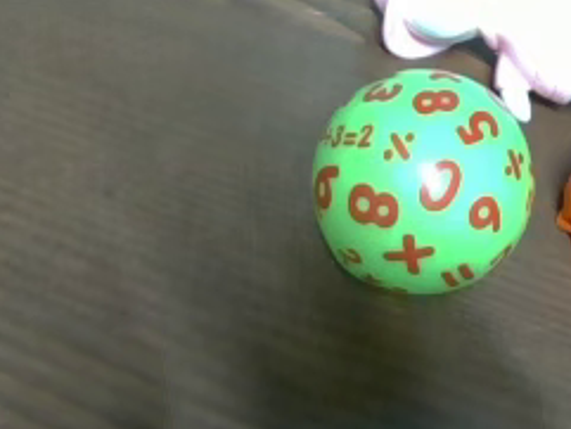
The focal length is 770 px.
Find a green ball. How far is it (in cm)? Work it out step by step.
Location: (420, 162)
Edge pixels: (422, 69), (422, 292)
Size in pixels = 292 - 69 = 223 px
Real size ≈ 6.2 cm
Depth = focal length × real size / size in pixels = 770 × 6.2 / 223 = 21.4 cm
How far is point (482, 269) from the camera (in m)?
0.213
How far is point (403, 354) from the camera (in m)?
0.232
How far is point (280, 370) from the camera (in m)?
0.223
